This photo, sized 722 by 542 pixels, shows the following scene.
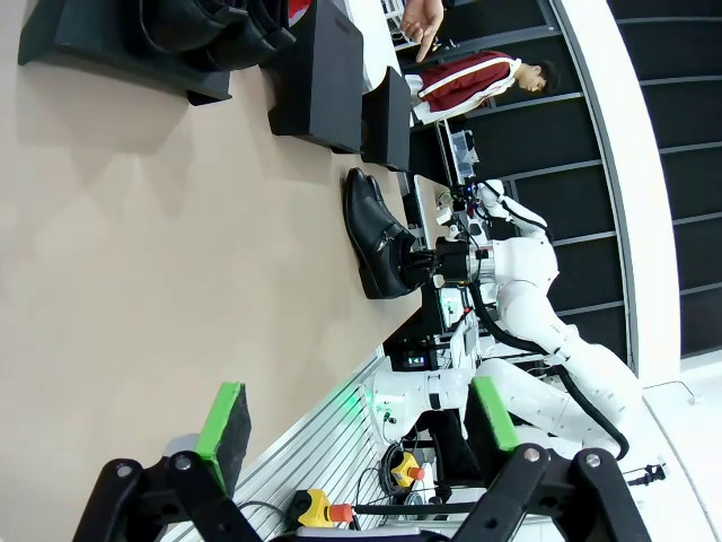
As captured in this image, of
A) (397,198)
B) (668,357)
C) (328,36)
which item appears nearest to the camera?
(328,36)

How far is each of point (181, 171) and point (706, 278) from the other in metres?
5.10

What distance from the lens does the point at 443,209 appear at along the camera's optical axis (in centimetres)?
256.6

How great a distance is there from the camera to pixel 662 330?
3.74 metres

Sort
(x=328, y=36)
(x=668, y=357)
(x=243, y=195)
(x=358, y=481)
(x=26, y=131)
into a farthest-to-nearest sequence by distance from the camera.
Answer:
(x=668, y=357) > (x=358, y=481) > (x=328, y=36) > (x=243, y=195) > (x=26, y=131)

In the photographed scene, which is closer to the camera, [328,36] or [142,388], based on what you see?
[142,388]

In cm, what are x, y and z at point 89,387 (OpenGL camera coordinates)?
(-20.8, -8.5, -25.9)

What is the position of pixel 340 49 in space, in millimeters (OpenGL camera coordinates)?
(-34, 385, -619)

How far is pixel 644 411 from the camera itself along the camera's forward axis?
3.37m

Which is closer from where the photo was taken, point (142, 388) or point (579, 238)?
point (142, 388)

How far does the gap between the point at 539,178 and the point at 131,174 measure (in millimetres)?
4645

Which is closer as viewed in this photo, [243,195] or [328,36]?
[243,195]

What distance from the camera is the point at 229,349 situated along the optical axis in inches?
16.72

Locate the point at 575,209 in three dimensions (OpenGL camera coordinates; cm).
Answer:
(243.4, 76.5, -415.1)

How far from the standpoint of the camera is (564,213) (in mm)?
4223

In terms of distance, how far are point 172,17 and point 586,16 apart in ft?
16.31

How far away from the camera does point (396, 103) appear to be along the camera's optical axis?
37.61 inches

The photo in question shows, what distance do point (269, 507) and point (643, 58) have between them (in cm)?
501.5

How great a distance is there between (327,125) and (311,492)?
2.081 ft

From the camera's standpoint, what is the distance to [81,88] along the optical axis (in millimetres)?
274

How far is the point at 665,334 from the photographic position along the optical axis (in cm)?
374.2

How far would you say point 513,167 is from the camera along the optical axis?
4371 millimetres

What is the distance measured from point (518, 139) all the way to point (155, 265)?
184.13 inches
